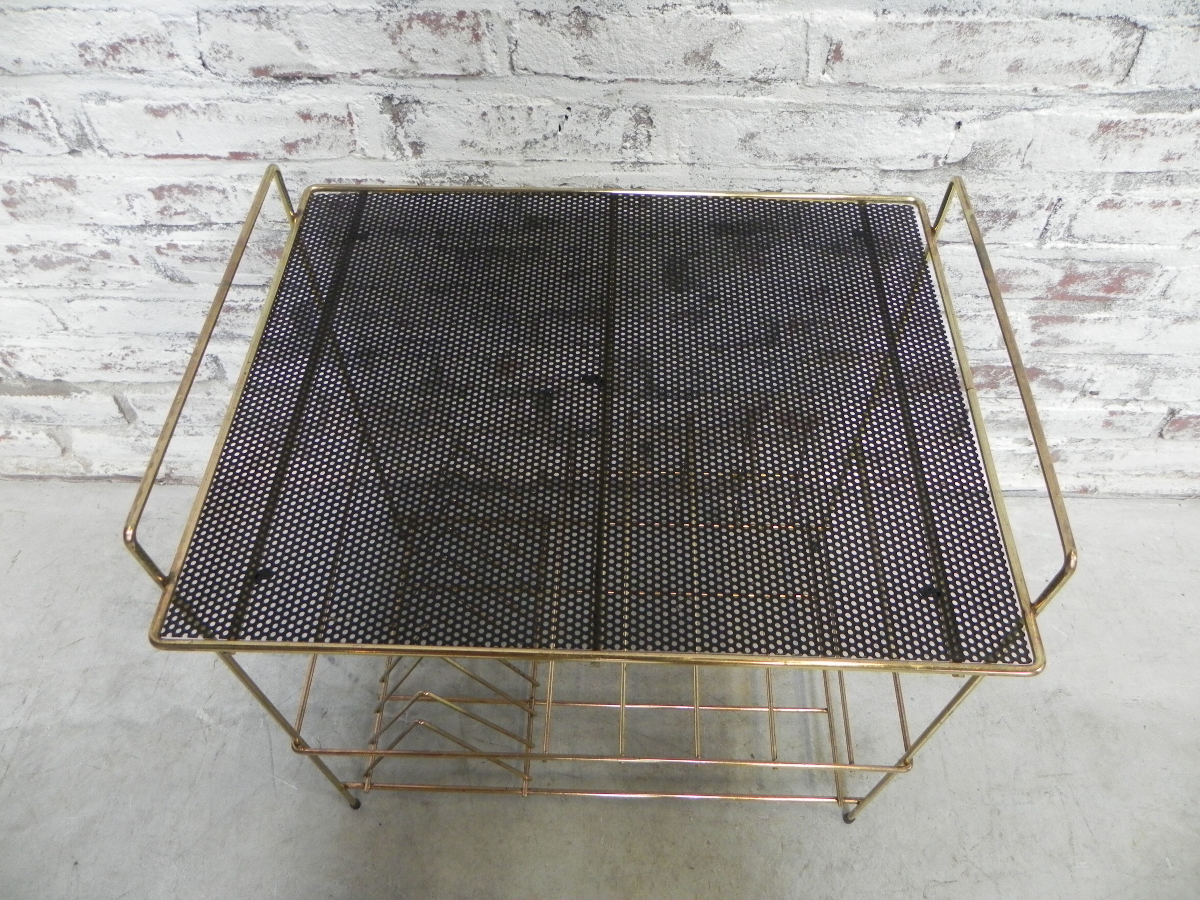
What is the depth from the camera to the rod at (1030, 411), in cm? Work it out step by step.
Edges: (947, 190), (1058, 593)
Real size across the line of sight ~ 26.4 cm
Apparent size = sqrt((1058 - 947)**2 + (593 - 190)**2) = 418 px
Focal length ~ 900 px
Distance = focal length * real size / apparent size = 900 * 26.4 / 418 = 56.8 cm
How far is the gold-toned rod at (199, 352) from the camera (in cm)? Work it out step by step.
Edges: (279, 168), (140, 566)
Real size across the line of sight ~ 27.0 cm
Apparent size = sqrt((279 - 140)**2 + (566 - 168)**2) = 422 px
Distance = focal length * real size / apparent size = 900 * 27.0 / 422 = 57.6 cm
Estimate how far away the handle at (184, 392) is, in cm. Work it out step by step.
Edges: (280, 169), (142, 564)
Real size across the line of sight ~ 26.7 cm
Apparent size = sqrt((280 - 142)**2 + (564 - 169)**2) = 418 px
Distance = focal length * real size / apparent size = 900 * 26.7 / 418 = 57.5 cm
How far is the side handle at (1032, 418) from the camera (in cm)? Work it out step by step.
Edges: (946, 186), (1057, 592)
Real size across the line of sight ~ 26.5 cm
Apparent size = sqrt((1057 - 946)**2 + (592 - 186)**2) = 421 px
Distance = focal length * real size / apparent size = 900 * 26.5 / 421 = 56.7 cm
